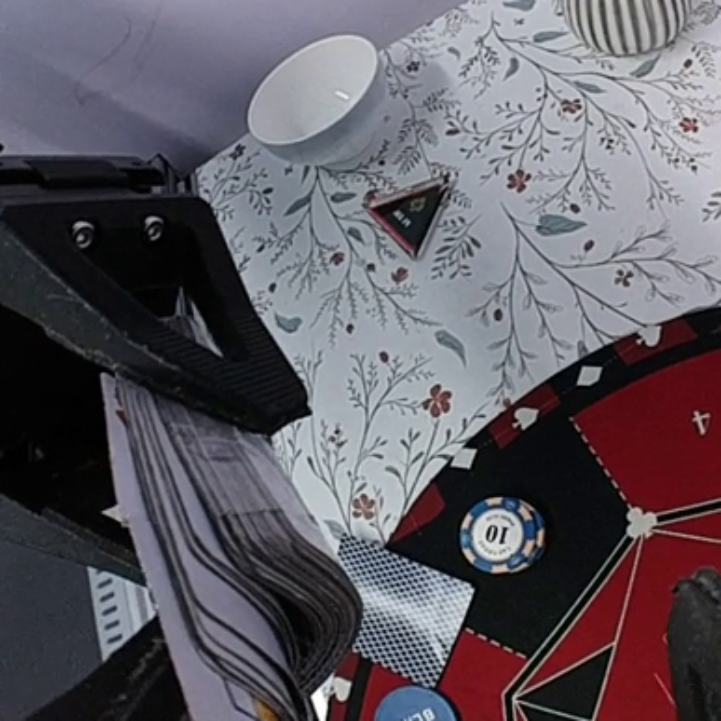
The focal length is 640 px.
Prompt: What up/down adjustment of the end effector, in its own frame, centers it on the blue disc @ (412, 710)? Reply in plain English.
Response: Move 233 millimetres down.

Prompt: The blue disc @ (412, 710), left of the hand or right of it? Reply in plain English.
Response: That's left.

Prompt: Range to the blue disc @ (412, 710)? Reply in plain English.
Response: 281 millimetres or so.

